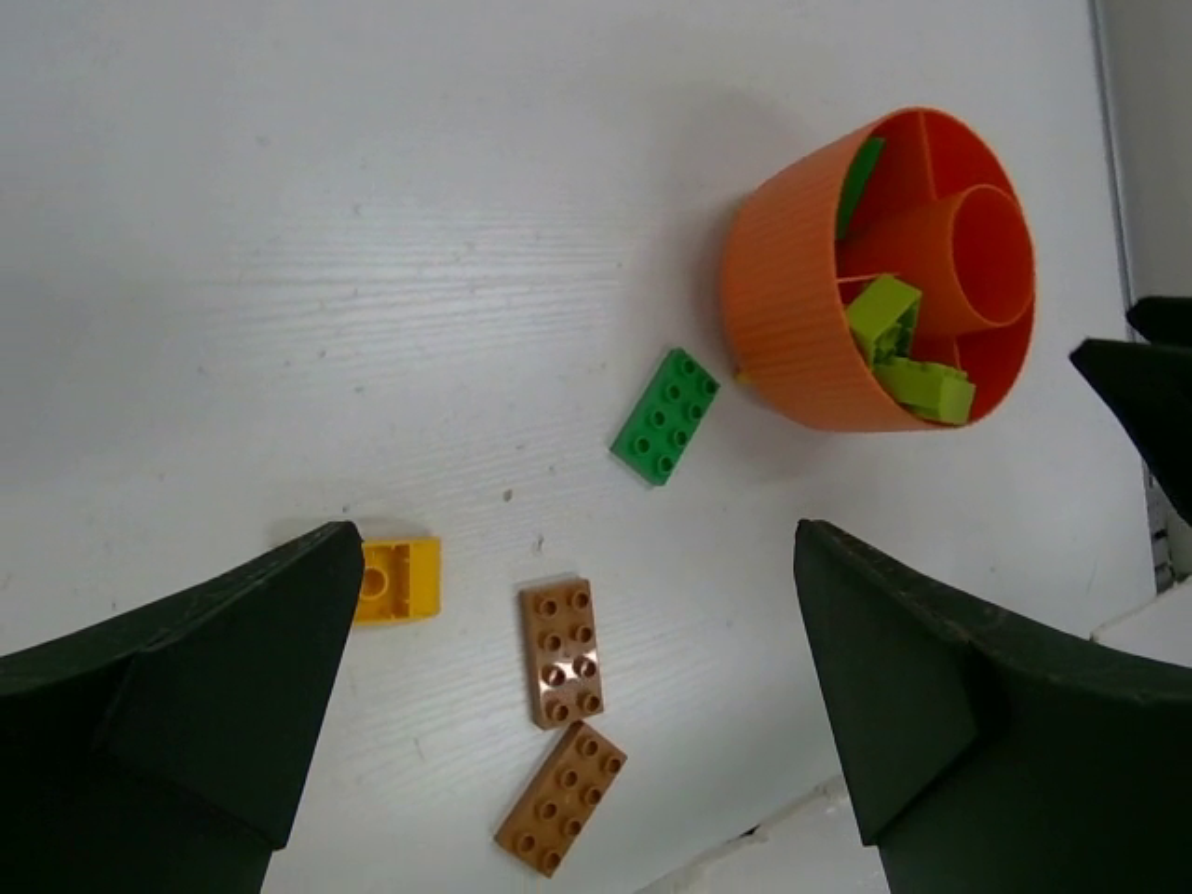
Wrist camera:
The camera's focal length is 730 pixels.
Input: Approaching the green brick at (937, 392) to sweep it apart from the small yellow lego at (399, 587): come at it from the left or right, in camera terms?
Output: left
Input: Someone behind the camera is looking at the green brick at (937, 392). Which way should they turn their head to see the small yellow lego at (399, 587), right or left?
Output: left
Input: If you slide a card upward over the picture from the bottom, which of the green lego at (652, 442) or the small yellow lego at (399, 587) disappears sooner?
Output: the small yellow lego
